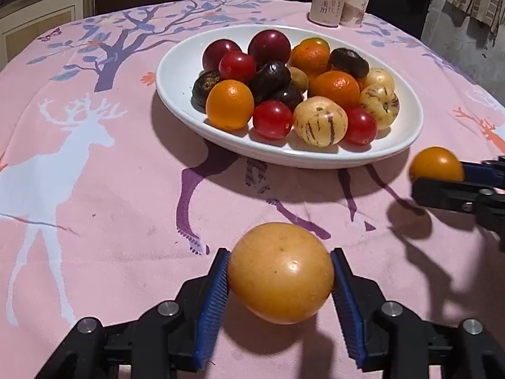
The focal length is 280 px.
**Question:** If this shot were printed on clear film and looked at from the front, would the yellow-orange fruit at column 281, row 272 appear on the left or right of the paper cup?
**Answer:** left

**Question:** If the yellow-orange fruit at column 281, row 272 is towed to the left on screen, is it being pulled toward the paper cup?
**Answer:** no

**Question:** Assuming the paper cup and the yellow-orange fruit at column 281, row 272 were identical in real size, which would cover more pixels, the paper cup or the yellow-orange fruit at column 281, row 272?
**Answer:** the yellow-orange fruit

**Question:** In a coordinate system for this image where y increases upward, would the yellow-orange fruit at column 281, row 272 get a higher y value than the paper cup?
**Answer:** no

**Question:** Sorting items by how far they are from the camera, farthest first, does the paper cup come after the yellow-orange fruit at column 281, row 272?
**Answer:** no

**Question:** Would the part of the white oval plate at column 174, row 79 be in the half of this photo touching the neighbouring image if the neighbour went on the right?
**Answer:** no

